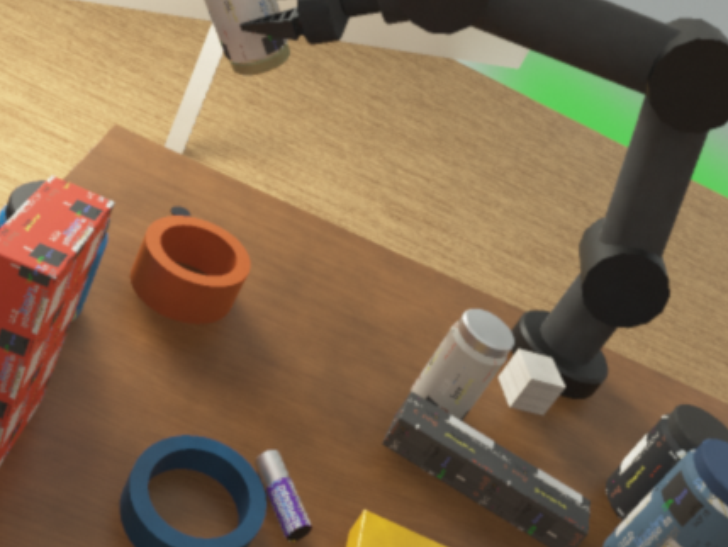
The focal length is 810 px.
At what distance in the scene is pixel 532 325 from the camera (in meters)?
0.982

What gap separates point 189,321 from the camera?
76.7 cm

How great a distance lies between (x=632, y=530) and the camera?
29.07 inches

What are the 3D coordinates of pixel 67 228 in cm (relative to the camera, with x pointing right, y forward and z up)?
(-17.8, 49.0, 2.7)

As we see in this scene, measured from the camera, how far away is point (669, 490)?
71.0 cm

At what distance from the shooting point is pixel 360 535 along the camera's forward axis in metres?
0.626

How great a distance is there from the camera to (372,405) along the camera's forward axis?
2.607 feet

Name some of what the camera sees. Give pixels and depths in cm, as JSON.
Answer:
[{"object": "jar", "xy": [465, 362], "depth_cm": 76.8}, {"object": "block", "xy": [532, 383], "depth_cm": 87.4}]

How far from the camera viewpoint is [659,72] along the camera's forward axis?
76.3 centimetres

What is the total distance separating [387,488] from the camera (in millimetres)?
719
